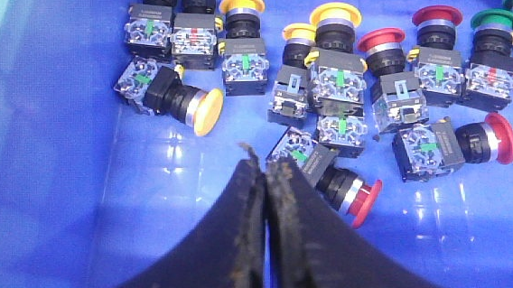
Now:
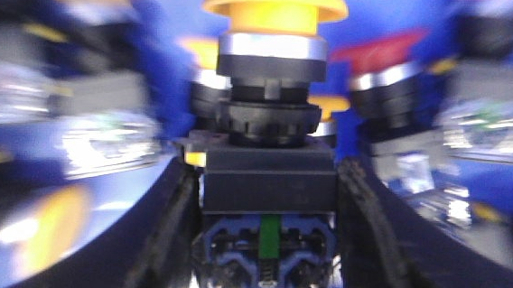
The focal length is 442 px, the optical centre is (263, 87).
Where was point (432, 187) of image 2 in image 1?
[408, 98]
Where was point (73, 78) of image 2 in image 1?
[228, 40]
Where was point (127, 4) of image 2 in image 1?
[258, 10]
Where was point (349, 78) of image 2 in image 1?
[366, 50]
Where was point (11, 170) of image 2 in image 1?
[188, 83]
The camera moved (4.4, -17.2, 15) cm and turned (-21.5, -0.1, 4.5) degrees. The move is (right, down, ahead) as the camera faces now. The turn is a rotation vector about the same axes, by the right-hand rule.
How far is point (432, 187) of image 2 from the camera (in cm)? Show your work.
In image 1: (408, 98)
Lens distortion: small
Corrected for the turn = (408, 98) rotated by (21.5, 0.1, -4.5) degrees = (413, -87)
Parallax in y = -87 - 187 = -274 px
Pixels from centre = -87 - 87 = -174 px
Depth = (focal length * move down - pixels from centre * move ahead) / parallax = (442 * (-17.2) - (-174) * 15) / (-274) = (-7602.4 - (-2610)) / (-274) = -4992.4 / (-274) = 18.2 cm
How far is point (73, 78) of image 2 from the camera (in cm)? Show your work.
In image 1: (228, 40)
Lens distortion: small
Corrected for the turn = (228, 40) rotated by (21.5, 0.1, -4.5) degrees = (214, -140)
Parallax in y = -140 - 78 = -218 px
Pixels from centre = -140 - 87 = -227 px
Depth = (focal length * move down - pixels from centre * move ahead) / parallax = (442 * (-17.2) - (-227) * 15) / (-218) = (-7602.4 - (-3405)) / (-218) = -4197.4 / (-218) = 19.3 cm
